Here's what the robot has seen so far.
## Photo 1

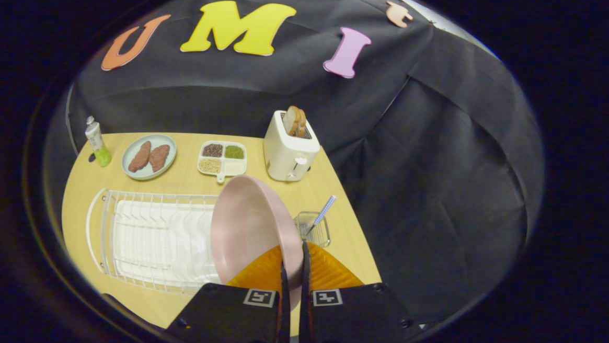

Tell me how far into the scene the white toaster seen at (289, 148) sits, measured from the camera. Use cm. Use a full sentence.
The scene depth at the white toaster seen at (289, 148) is 44.5 centimetres.
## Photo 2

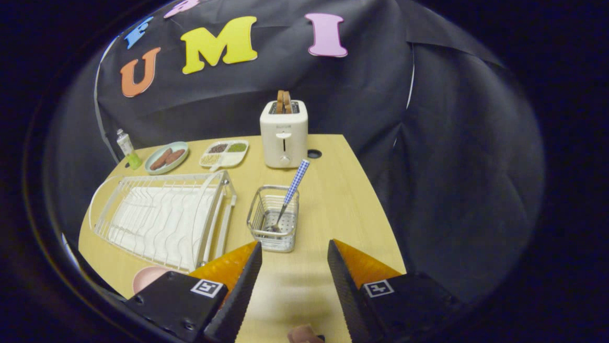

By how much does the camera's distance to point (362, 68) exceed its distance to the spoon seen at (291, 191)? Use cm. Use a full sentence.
The distance from the camera to point (362, 68) exceeds that to the spoon seen at (291, 191) by 28.1 centimetres.
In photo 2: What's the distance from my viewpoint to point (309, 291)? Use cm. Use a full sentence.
The estimated depth of point (309, 291) from the camera is 21.2 centimetres.
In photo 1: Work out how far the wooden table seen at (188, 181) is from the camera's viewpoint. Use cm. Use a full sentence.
The estimated depth of the wooden table seen at (188, 181) from the camera is 40.3 centimetres.
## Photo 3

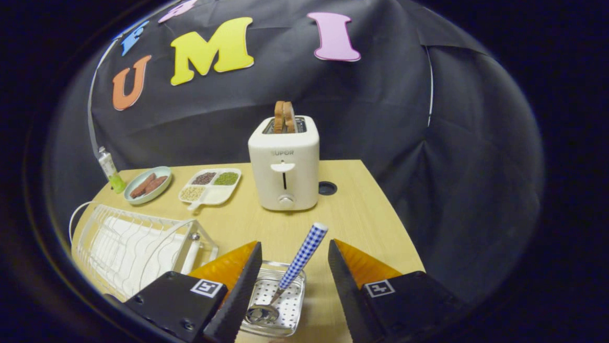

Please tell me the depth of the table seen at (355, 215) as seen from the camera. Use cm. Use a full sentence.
The table seen at (355, 215) is at a depth of 31.4 centimetres.
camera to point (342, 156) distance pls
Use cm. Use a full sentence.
Relative to the camera, point (342, 156) sits at a depth of 64.3 centimetres.
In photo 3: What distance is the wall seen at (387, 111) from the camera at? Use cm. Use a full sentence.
The wall seen at (387, 111) lies at roughly 54.9 centimetres from the camera.
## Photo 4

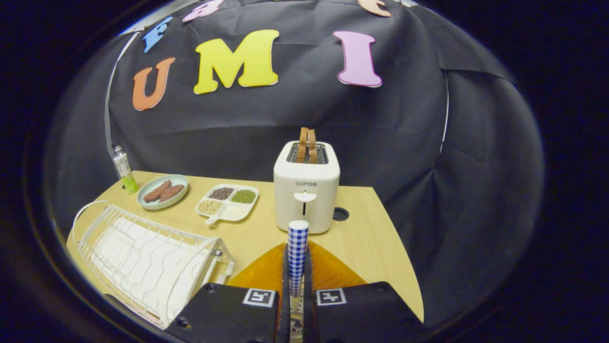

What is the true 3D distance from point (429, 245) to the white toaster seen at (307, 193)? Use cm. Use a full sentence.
The distance of point (429, 245) from the white toaster seen at (307, 193) is about 71.9 centimetres.
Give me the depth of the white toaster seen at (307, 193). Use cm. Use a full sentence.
The white toaster seen at (307, 193) has a depth from the camera of 28.0 centimetres.
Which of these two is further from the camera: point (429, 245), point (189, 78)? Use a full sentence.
Between point (189, 78) and point (429, 245), the one that lies farther from the camera is point (429, 245).
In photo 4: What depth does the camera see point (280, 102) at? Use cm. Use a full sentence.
From where the picture was taken, point (280, 102) is about 52.7 centimetres away.
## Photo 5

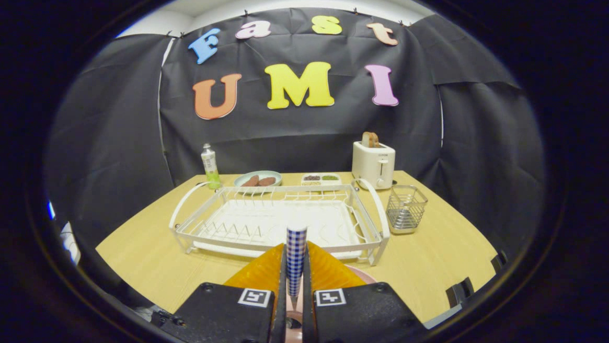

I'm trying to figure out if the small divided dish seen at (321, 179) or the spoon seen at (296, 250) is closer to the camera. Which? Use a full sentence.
The small divided dish seen at (321, 179) and the spoon seen at (296, 250) differ in depth, and the closer of them is the spoon.
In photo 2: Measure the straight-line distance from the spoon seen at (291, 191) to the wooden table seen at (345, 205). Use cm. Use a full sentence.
The distance separating the spoon seen at (291, 191) and the wooden table seen at (345, 205) is roughly 15.2 centimetres.
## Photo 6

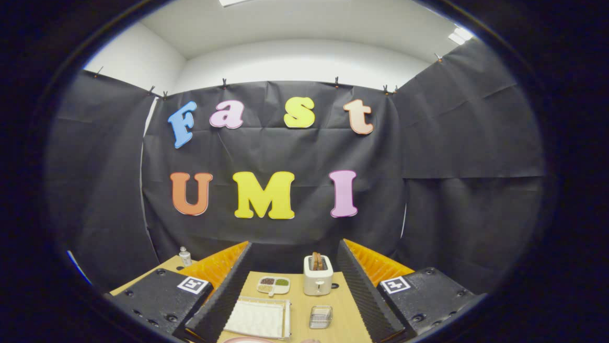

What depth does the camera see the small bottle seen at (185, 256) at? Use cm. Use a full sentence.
Looking through the camera, the small bottle seen at (185, 256) is about 55.5 centimetres away.
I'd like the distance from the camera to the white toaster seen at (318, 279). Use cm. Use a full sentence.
Relative to the camera, the white toaster seen at (318, 279) sits at a depth of 55.5 centimetres.
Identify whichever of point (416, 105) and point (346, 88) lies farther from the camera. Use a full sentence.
Of point (416, 105) and point (346, 88), the one with the larger depth is point (346, 88).
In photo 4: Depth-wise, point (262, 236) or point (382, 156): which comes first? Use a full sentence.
Of point (262, 236) and point (382, 156), the camera is closer to point (262, 236).
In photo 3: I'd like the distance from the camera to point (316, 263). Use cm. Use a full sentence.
The range from the camera to point (316, 263) is 22.1 centimetres.
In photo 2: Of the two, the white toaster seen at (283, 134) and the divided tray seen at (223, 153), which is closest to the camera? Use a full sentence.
Comparing how far the white toaster seen at (283, 134) and the divided tray seen at (223, 153) are from the camera, the nearer is the white toaster.
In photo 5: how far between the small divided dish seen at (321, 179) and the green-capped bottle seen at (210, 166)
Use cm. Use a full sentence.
The small divided dish seen at (321, 179) and the green-capped bottle seen at (210, 166) are 45.2 centimetres apart.
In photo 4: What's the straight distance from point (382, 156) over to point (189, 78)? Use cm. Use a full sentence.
The Euclidean distance from point (382, 156) to point (189, 78) measures 85.8 centimetres.
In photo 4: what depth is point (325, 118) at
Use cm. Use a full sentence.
Seen from the camera, point (325, 118) lies at a depth of 55.3 centimetres.
